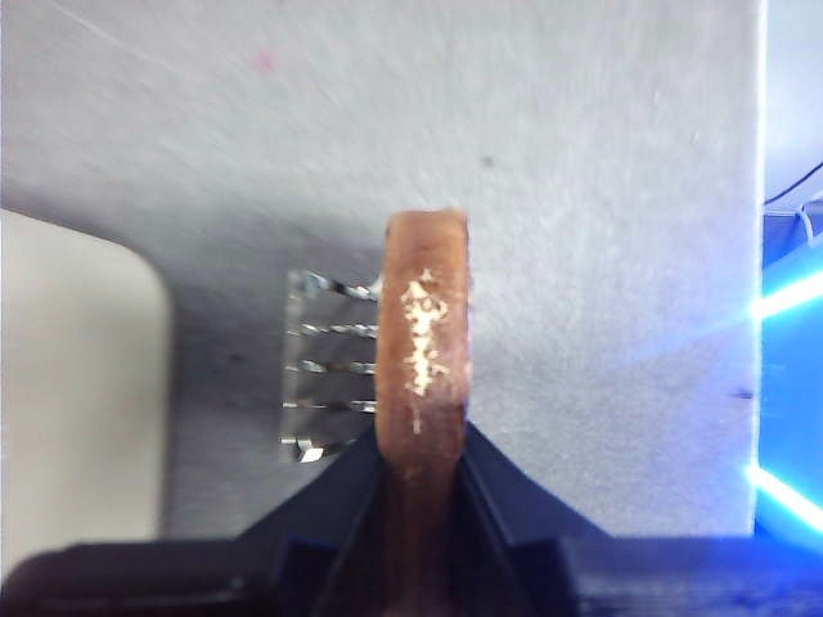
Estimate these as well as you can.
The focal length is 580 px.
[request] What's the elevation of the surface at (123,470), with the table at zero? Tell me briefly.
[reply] It's 5.0 centimetres up.
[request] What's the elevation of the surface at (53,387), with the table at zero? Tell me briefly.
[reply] Its height is 9.4 centimetres.
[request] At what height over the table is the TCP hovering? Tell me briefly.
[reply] The drop is 15.6 centimetres.
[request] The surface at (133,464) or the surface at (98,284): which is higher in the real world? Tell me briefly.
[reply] The surface at (98,284) is higher.
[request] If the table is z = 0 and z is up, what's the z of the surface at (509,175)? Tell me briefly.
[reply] Its height is 0.0 centimetres.
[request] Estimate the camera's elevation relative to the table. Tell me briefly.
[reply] It's 28.9 centimetres up.
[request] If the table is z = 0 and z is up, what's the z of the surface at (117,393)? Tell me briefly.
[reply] Its height is 5.7 centimetres.
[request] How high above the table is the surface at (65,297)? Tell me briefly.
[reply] It's 8.9 centimetres up.
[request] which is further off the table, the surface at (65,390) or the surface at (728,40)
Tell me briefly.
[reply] The surface at (65,390) is higher.
